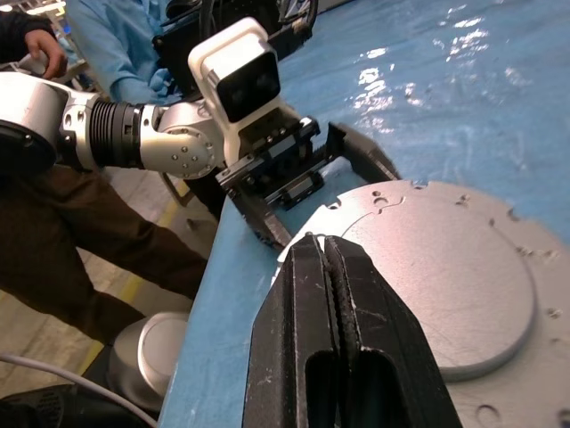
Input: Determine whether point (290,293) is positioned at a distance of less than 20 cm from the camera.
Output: Yes.
